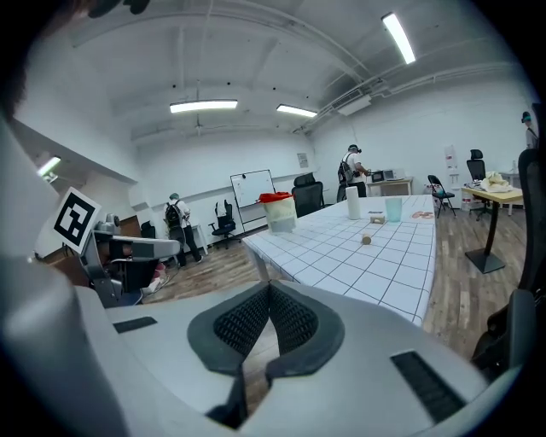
Looking at this photo, what's the depth of the orange-red lid seen at (275,197)?
(1) 0.20 m
(2) 0.65 m
(3) 0.36 m
2
From the viewpoint of this shot, is the spot at pixel (246,155) under 6.4 m away?
(1) Yes
(2) No
1
The spot at pixel (356,200) — depth?
(1) 0.28 m
(2) 0.60 m
2
Who's closer to the camera, the spot at pixel (308,270) or the spot at pixel (200,265)?
(1) the spot at pixel (308,270)
(2) the spot at pixel (200,265)
1
Report the point-to-point distance between the orange-red lid seen at (275,197) and the spot at pixel (308,270).
(1) 0.68 m
(2) 0.14 m
(3) 0.40 m
(4) 0.24 m
3
